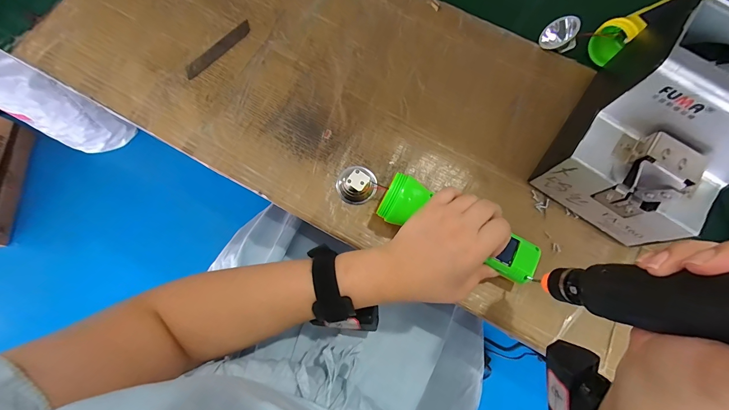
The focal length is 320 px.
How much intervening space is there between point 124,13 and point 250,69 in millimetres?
176

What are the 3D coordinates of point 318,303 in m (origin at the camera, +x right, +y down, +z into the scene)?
(-0.041, 0.087, 0.284)

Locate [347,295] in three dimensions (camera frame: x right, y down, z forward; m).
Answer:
(-0.015, 0.079, 0.280)

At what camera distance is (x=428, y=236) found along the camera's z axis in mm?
283

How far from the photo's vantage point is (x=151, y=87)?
383mm

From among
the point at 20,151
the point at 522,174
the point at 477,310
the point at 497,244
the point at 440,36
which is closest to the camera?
the point at 497,244

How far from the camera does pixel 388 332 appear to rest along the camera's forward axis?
1.306 ft

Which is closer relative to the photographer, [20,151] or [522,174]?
[522,174]

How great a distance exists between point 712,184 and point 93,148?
1.443 metres

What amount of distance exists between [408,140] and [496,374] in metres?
0.869

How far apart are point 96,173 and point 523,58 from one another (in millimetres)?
1342

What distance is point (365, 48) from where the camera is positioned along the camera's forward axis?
0.403 m

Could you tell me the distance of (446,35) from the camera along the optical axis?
0.411 metres

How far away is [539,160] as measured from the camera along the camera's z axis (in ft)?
1.201

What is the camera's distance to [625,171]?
0.283 metres

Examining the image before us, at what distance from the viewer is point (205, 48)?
1.302 feet

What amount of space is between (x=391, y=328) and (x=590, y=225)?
0.839 feet

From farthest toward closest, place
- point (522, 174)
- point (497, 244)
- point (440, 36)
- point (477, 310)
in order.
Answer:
point (440, 36), point (522, 174), point (477, 310), point (497, 244)

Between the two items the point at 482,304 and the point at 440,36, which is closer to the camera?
the point at 482,304

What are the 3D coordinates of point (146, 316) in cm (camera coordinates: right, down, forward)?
(-17.7, 9.0, 25.9)

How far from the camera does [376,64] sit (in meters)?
0.398

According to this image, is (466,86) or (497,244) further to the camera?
(466,86)

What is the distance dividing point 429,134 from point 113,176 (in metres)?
1.244
